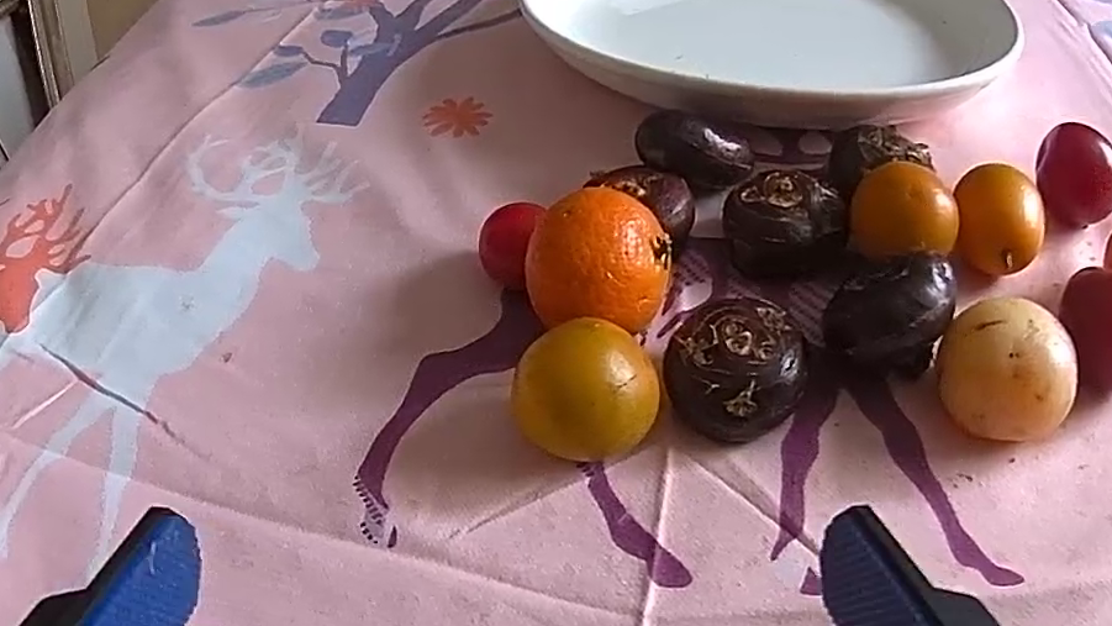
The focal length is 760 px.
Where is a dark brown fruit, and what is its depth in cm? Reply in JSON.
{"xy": [781, 220], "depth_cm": 23.1}
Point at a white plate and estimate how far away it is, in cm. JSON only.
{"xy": [748, 19], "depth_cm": 37.5}
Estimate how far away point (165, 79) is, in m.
0.43
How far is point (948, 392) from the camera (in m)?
0.18
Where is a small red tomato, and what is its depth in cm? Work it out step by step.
Pixel: (507, 231)
Endpoints: (496, 282), (516, 203)
Size in pixels = √((516 − 496)² + (282 − 203)²) = 81 px
Real size ≈ 2.6 cm
Depth = focal length × real size ÷ size in pixels = 760 × 2.6 ÷ 81 = 24.4 cm
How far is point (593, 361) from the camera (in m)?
0.19
